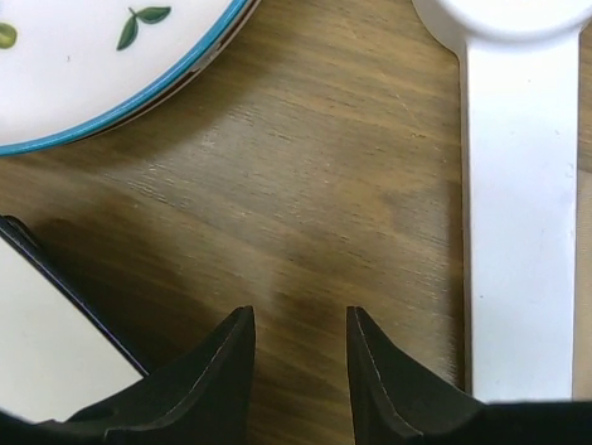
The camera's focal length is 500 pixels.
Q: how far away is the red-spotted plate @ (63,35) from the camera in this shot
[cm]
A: 15.1
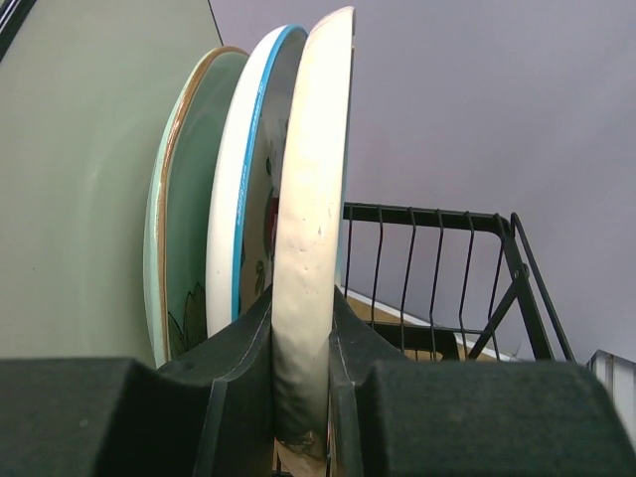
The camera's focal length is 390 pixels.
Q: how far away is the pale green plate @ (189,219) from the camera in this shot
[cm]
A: 12.8
